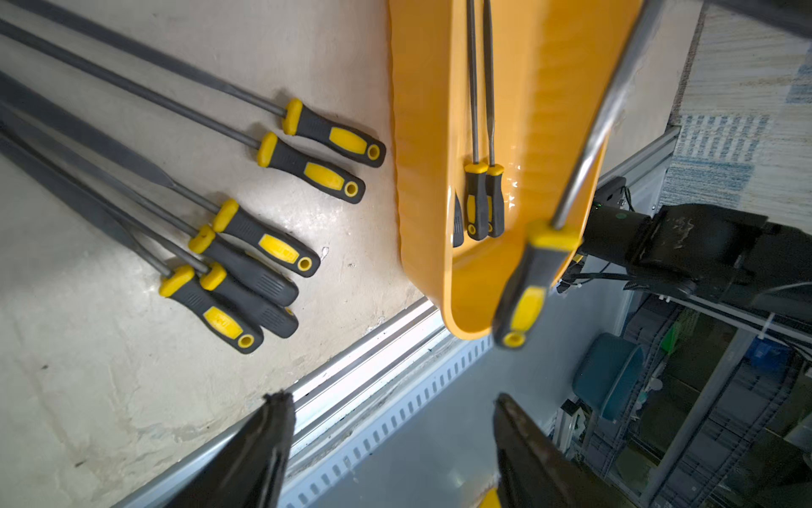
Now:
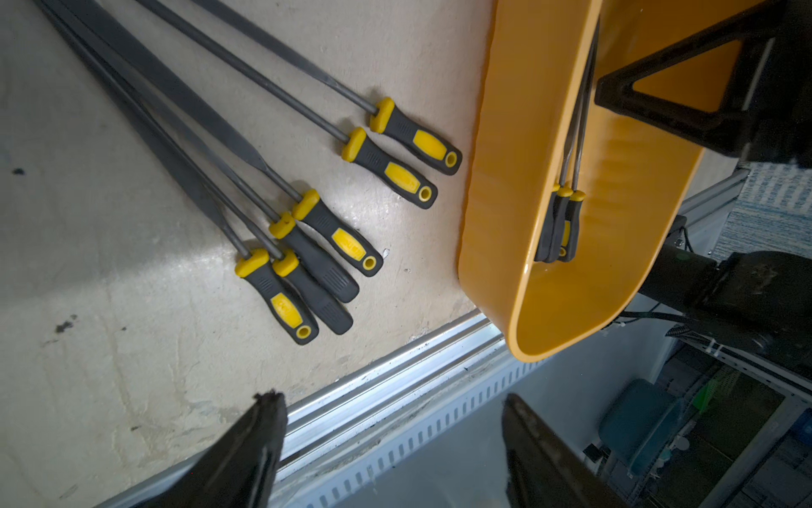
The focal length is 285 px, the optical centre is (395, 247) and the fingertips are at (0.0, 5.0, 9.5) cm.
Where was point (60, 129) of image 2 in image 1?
out of view
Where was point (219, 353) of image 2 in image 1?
[160, 375]
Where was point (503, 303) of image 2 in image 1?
[439, 285]
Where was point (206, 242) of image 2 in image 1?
[122, 267]
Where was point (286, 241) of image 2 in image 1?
[208, 254]
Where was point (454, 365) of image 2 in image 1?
[418, 348]
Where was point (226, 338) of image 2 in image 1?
[165, 359]
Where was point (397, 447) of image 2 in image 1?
[371, 434]
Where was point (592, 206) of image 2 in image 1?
[526, 179]
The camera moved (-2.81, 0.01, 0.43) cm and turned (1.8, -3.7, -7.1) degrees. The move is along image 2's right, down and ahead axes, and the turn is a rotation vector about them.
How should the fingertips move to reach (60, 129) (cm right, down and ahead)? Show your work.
In image 1: out of view, so can't triangulate
Depth ≈ 10.0 cm
Right of the camera ≈ -11.8 cm
Down from the camera ≈ -3.9 cm
From the fingertips = (right, down, depth) − fingertips = (-11.8, -3.9, 10.0) − (0.0, 5.0, 9.5) = (-11.8, -8.9, 0.5) cm
Would the fingertips close on that exact spot? no
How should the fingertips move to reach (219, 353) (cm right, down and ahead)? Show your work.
In image 1: (160, 375)
Lens distortion: small
With the camera's turn undone = (160, 375) rotated by (-1.8, 3.7, 7.1) degrees = (173, 351)
Parallax in x = 173 − 219 = -46 px
Pixels from centre = 173 − 395 = -222 px
Depth = (focal length × move right − pixels from centre × move ahead) ÷ parallax = (285 × (-2.81) − (-222) × 0.43) ÷ (-46) = (-800.85 − (-95.46)) ÷ (-46) = -705.39 ÷ (-46) = 15.3 cm
Right of the camera ≈ -9.5 cm
Down from the camera ≈ 5.3 cm
From the fingertips = (right, down, depth) − fingertips = (-9.5, 5.3, 15.3) − (0.0, 5.0, 9.5) = (-9.5, 0.3, 5.8) cm
Would the fingertips close on that exact spot? no
